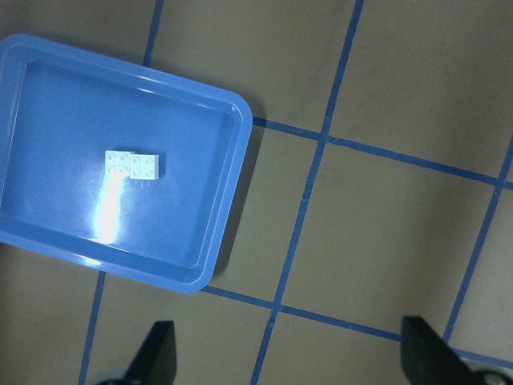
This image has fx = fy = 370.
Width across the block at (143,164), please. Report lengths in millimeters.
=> About 35 mm across.
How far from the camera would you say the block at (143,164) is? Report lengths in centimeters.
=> Maybe 47.6 cm.
